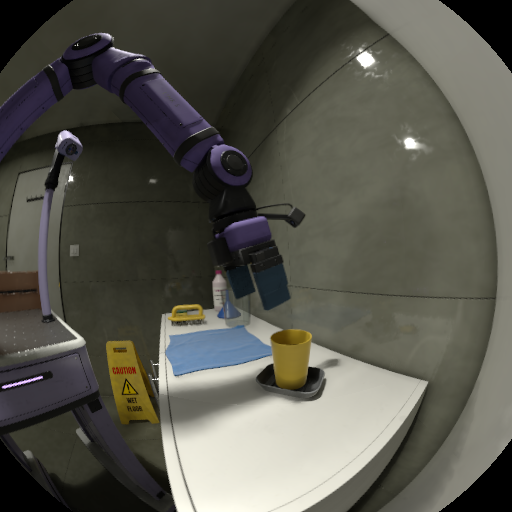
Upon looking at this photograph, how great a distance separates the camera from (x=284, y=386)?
281 mm

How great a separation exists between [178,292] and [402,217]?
141.8 cm

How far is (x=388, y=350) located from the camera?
28.7cm

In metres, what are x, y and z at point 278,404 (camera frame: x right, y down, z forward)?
(0.038, 0.251, 0.250)

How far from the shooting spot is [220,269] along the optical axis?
4.342 feet

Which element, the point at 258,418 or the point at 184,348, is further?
the point at 184,348

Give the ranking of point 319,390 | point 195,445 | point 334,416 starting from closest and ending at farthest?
point 195,445
point 334,416
point 319,390

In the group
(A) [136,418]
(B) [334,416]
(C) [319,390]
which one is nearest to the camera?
(B) [334,416]

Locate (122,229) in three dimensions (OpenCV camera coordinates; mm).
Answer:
(-1003, -199, 1172)

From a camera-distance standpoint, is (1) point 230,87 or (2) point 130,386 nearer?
(2) point 130,386

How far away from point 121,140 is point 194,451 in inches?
76.63

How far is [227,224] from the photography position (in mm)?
244

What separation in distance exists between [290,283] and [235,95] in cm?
134.5

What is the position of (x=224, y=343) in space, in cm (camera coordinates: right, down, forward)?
(-9.6, 26.7, 53.2)

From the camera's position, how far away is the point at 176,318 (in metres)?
0.694

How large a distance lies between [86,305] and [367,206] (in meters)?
1.717

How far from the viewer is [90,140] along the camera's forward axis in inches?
39.21

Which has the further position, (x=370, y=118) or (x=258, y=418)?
(x=370, y=118)

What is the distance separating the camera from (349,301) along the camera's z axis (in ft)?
1.284

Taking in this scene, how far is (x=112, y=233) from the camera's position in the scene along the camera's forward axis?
3.717 feet

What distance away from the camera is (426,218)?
22.7cm

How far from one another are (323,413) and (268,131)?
35.13 inches

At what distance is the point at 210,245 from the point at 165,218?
128.1 centimetres
